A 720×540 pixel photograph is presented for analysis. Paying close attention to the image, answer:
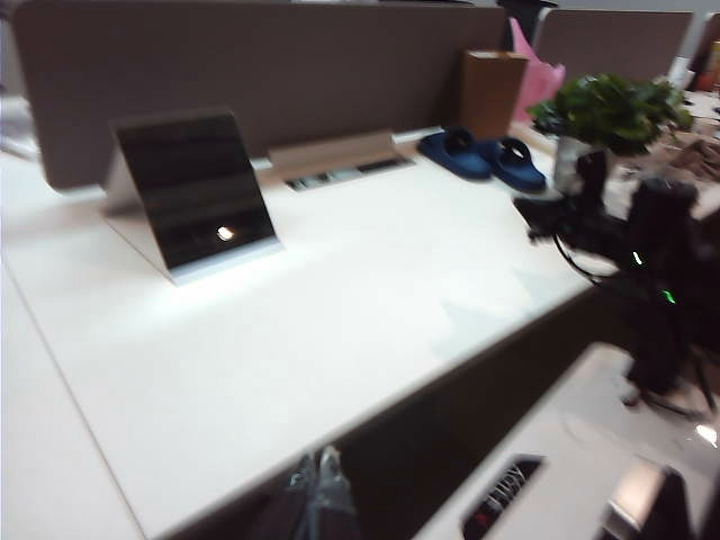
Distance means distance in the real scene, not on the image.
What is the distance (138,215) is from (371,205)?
0.443 m

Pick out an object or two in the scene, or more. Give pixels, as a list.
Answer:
- mirror [195,192]

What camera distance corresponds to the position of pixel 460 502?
0.487m

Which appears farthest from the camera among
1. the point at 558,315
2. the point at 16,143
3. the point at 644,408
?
the point at 16,143

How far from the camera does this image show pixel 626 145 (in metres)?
1.078

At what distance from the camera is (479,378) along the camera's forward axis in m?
0.694

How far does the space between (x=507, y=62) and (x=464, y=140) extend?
0.849 ft

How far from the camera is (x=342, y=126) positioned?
125.2 cm

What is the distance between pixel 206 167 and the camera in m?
0.814

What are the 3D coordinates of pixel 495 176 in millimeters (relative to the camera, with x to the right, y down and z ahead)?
(318, -241, 1292)

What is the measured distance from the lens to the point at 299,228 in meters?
0.939

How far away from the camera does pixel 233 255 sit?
0.824m

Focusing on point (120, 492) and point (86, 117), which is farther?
point (86, 117)

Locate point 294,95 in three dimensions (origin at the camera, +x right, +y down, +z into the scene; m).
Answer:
(-0.164, -0.383, 1.112)

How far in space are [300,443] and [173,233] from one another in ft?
1.308

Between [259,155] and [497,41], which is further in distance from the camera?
[497,41]

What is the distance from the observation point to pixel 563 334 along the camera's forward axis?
802mm

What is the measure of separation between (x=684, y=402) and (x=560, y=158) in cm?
71.8
